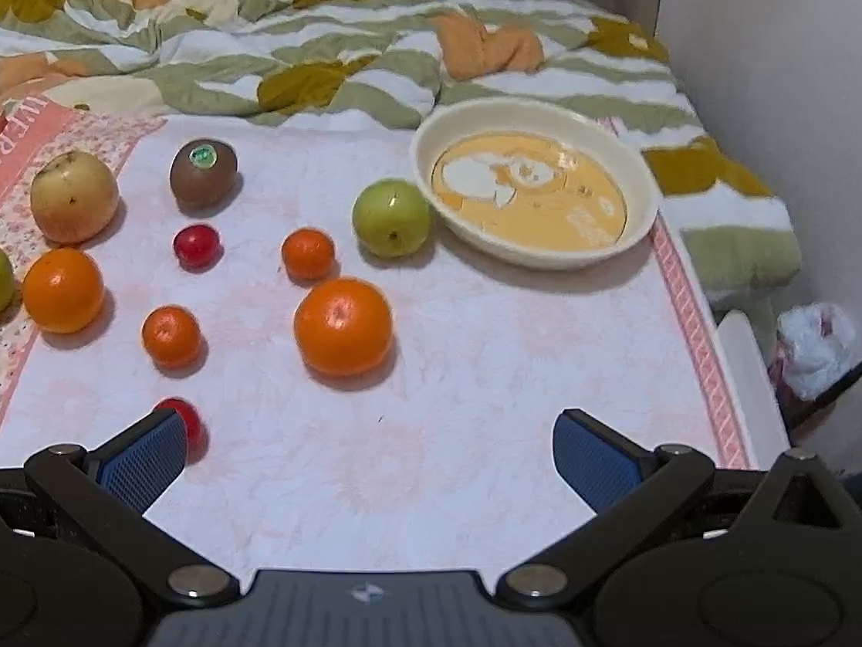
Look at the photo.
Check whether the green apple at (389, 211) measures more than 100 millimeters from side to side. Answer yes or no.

no

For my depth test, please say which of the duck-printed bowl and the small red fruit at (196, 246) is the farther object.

duck-printed bowl

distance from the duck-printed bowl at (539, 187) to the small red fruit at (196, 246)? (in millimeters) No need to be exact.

275

